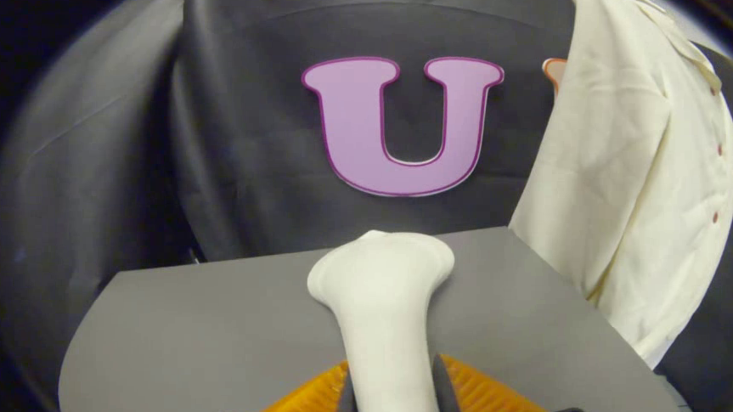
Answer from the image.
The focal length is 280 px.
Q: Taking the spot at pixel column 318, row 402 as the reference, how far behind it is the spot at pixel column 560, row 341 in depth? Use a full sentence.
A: Relative to the spot at pixel column 318, row 402, the spot at pixel column 560, row 341 is further back by 5.0 cm.
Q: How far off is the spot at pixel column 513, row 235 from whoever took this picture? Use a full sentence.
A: The distance from the camera to the spot at pixel column 513, row 235 is 27.5 cm.
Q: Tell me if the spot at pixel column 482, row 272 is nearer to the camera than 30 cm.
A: yes
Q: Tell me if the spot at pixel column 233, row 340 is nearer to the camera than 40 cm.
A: yes
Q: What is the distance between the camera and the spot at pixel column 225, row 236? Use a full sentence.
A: The spot at pixel column 225, row 236 is at a depth of 44.1 cm.
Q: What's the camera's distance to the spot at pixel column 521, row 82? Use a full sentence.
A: From the lens, the spot at pixel column 521, row 82 is about 39.6 cm away.
